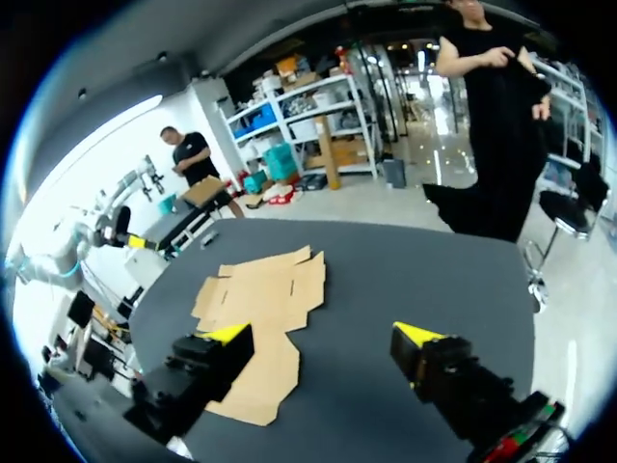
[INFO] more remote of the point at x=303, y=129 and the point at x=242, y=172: The point at x=242, y=172
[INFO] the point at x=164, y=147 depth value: 2.19 m
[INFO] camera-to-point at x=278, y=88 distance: 2.05 m
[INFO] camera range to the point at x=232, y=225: 0.79 m
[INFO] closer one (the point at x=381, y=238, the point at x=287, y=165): The point at x=381, y=238
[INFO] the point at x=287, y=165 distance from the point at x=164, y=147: 2.15 m
